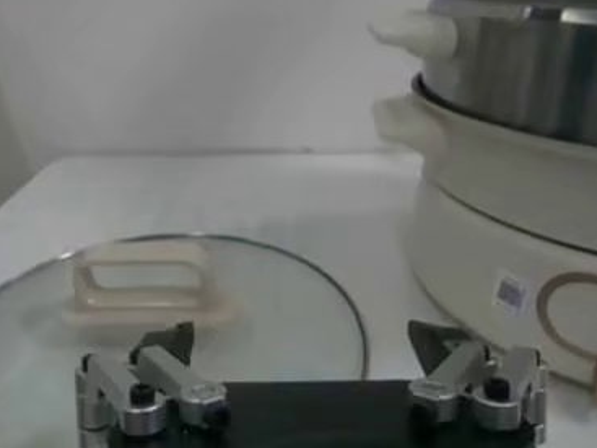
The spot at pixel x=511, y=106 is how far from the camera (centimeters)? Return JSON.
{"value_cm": 28.2}
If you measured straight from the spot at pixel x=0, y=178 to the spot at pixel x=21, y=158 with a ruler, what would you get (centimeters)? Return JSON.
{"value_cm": 4.3}
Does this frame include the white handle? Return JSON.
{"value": true}
